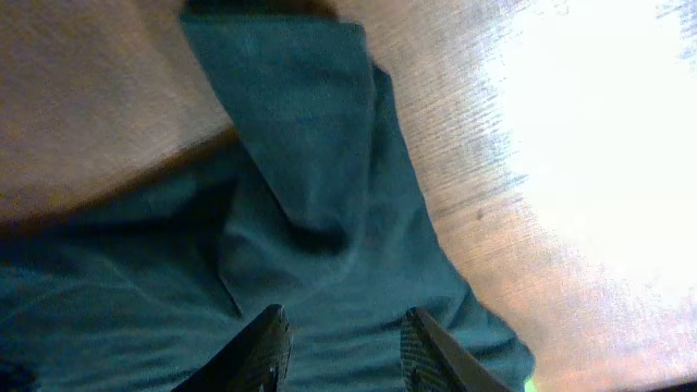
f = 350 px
### Is my end effector aligned on the dark fabric seen at (286, 223) inside 1.4 centimeters?
no

### Project the fingertip-to-dark fabric seen at (286, 223) vector onto the approach axis: how long is it? I need it in cm.
6.2

